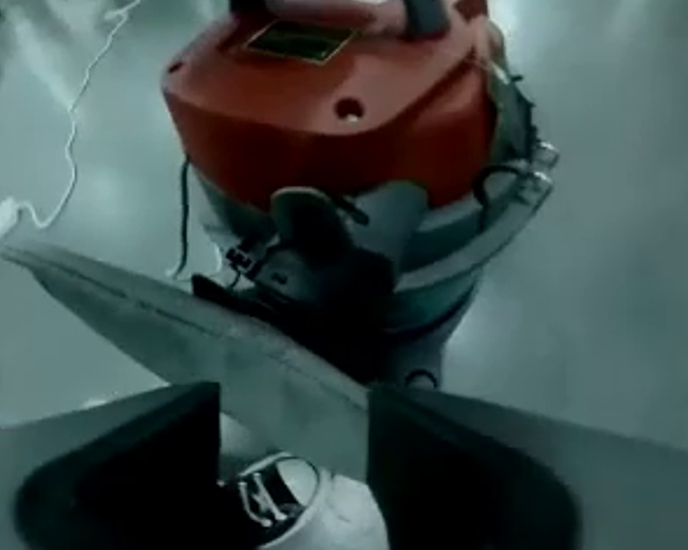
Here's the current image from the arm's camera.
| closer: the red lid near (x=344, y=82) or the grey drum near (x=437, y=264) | the red lid |
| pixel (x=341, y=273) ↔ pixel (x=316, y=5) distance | 7 inches |
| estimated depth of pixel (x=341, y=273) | 7 inches |
